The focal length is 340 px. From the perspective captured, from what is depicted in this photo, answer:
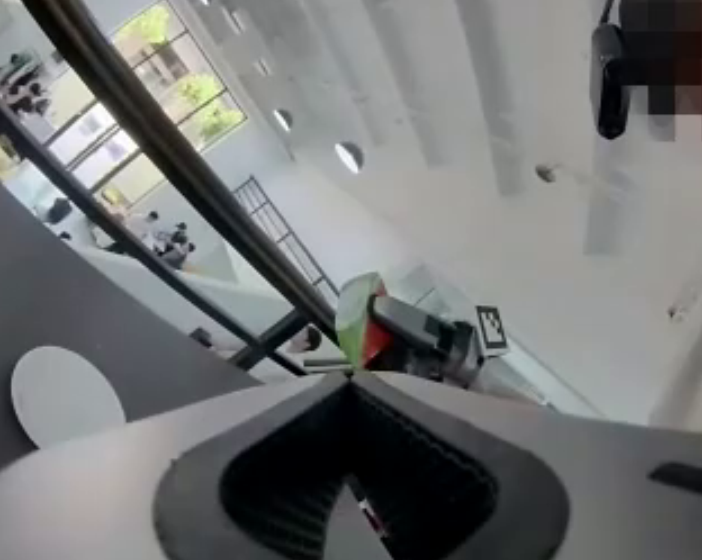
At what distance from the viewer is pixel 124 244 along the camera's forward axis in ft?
2.216

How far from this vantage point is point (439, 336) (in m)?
0.365

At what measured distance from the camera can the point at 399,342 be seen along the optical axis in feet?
1.207

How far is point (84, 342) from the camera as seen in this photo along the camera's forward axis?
43.0 cm

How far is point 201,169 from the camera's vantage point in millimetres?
608
